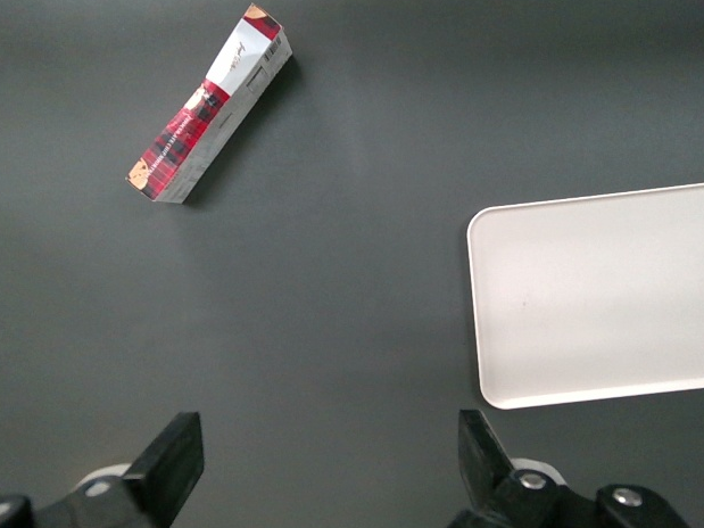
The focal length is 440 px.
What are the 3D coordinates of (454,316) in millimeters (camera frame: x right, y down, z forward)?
(133, 69, 570)

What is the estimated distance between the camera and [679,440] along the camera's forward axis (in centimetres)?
57.2

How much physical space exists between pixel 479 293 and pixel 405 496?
29.5 cm

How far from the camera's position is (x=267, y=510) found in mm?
600

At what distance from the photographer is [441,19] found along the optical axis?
54.1 cm

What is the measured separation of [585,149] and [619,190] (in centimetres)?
6.8

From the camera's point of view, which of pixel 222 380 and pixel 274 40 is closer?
pixel 274 40

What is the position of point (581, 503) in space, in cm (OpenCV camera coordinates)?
(5.3, 5.5, 9.9)

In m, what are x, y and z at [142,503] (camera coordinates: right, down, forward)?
(-0.053, 0.060, 0.110)

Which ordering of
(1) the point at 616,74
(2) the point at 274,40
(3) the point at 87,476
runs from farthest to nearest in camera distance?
(3) the point at 87,476 > (1) the point at 616,74 > (2) the point at 274,40

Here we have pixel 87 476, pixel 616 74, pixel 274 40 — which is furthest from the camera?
pixel 87 476

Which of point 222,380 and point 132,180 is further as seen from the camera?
point 222,380

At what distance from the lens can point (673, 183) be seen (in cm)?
54.7

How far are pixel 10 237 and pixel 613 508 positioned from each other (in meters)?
0.71

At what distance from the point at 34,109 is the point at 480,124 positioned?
564mm

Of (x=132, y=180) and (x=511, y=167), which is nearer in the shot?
(x=132, y=180)

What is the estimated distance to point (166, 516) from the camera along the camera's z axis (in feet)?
0.40

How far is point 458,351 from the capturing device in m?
0.57

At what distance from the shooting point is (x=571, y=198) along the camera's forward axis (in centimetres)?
55.1

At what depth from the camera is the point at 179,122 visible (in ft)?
1.56

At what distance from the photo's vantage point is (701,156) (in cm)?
54.3

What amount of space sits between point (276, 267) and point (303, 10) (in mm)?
320

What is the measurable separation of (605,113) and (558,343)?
0.29m
